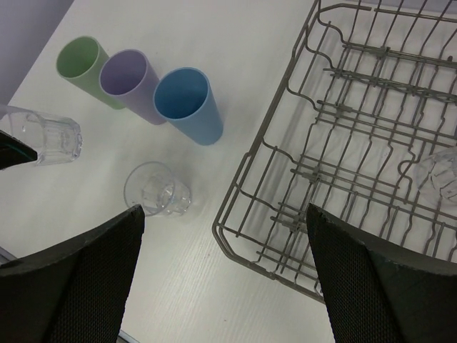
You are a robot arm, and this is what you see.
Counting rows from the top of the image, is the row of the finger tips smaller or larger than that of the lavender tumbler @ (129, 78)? Larger
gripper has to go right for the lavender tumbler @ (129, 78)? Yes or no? No
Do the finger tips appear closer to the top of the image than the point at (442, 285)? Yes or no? Yes
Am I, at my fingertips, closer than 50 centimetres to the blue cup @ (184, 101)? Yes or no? Yes
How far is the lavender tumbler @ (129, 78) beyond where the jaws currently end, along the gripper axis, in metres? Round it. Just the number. 0.37
